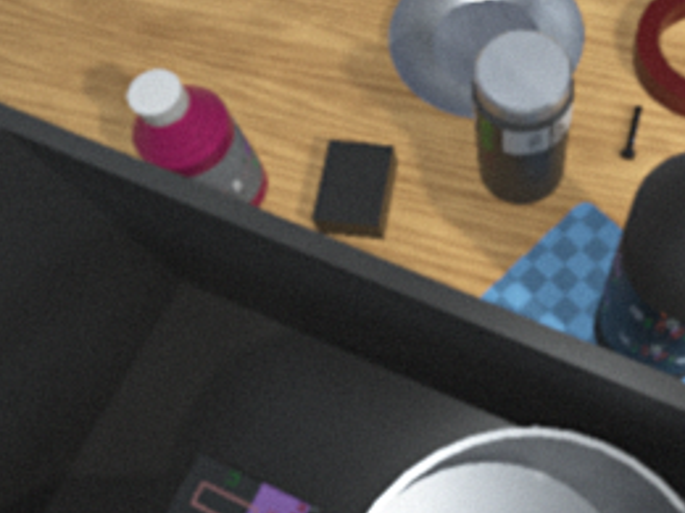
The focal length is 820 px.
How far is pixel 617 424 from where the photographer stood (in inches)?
14.56

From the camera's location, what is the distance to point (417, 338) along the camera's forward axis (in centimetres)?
39.9

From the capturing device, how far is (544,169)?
0.51 metres

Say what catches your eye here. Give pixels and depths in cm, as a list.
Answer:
- plate (470, 17): 62.2 cm

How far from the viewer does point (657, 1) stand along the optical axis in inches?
22.60

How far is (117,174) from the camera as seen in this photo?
373 millimetres

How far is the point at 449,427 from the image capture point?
1.709 ft
